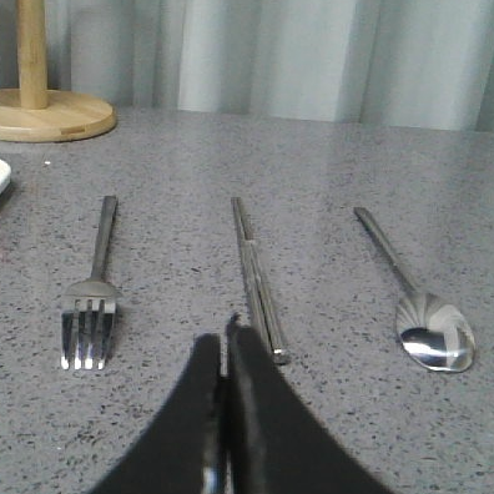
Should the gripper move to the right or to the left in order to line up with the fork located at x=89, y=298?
Left
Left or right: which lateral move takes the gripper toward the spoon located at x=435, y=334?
Right
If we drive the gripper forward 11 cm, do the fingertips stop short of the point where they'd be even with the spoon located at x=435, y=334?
Yes
